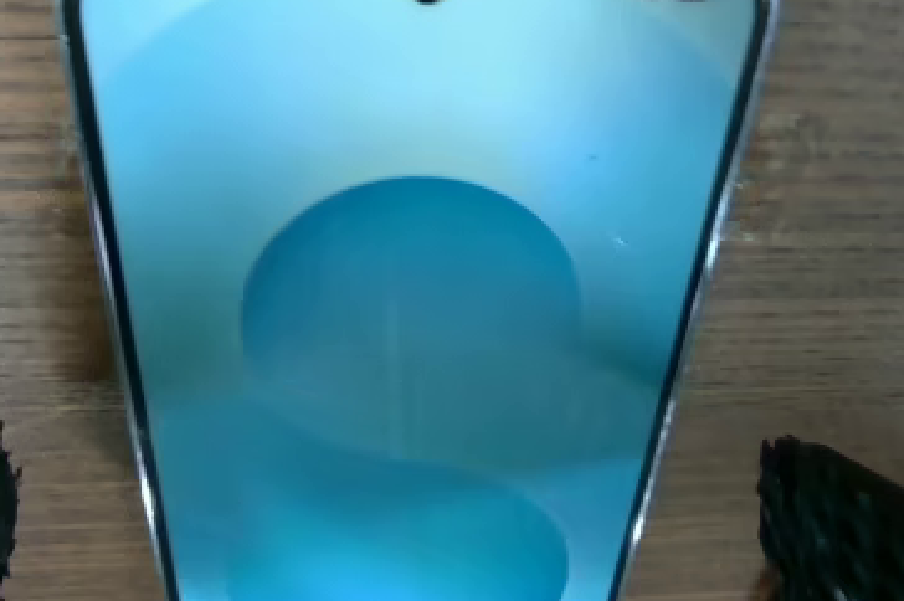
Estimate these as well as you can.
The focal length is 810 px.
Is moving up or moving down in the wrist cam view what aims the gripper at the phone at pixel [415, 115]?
up

